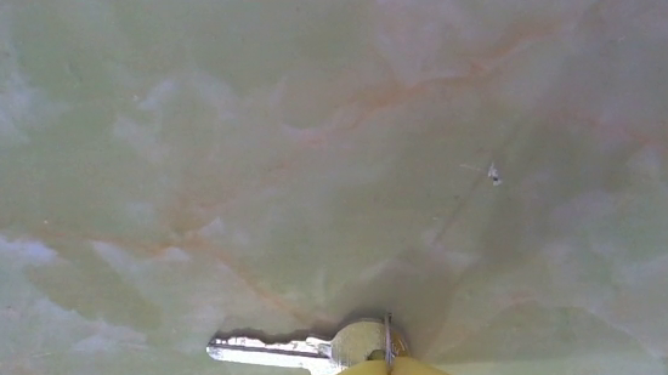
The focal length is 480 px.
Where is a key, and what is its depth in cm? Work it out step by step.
Position in the image: (361, 341)
Endpoints: (217, 360), (405, 342)
Size in pixels = √((405 - 217)² + (360 - 342)²) = 189 px
True size ≈ 4.2 cm
Distance = focal length × true size / size in pixels = 480 × 4.2 / 189 = 10.7 cm
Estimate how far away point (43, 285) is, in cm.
10.3
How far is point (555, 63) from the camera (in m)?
0.085
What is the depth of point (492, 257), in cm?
9.4
